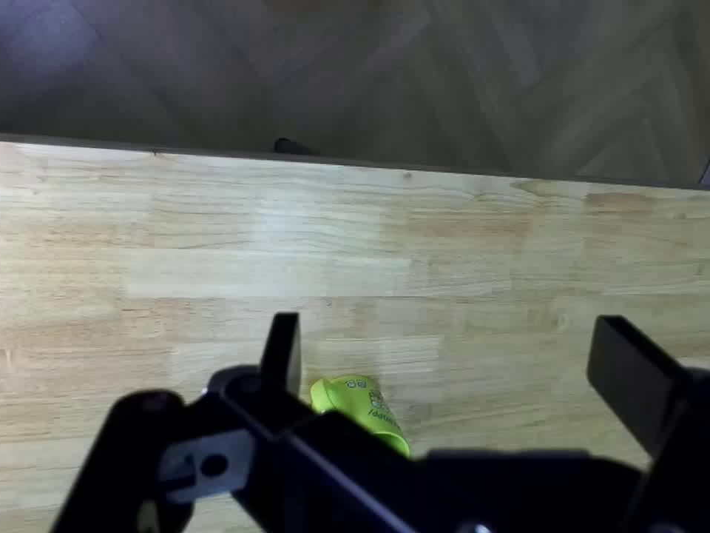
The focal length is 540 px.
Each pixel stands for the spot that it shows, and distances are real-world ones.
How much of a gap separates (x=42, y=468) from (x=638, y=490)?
2.040 ft

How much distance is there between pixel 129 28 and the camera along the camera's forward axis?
995 mm

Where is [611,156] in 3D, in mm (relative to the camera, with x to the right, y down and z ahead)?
(666, -286, 1425)

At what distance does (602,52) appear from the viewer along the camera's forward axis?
129.3 cm

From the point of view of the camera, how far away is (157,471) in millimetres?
89

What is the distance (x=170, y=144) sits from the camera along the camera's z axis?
1.096 metres

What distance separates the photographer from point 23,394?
511 millimetres

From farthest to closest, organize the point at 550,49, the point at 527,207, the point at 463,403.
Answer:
the point at 550,49 > the point at 463,403 > the point at 527,207

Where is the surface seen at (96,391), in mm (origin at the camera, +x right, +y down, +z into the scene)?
(-255, 123, 531)

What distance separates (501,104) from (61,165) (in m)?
1.061

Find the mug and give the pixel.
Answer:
[351, 400]

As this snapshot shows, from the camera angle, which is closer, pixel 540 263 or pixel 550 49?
pixel 540 263

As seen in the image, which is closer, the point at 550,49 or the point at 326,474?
the point at 326,474

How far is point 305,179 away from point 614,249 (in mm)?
387

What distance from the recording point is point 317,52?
1.109 metres

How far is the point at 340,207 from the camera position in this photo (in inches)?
20.57

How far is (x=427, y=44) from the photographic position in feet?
3.826

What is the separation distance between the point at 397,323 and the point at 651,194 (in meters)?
0.327
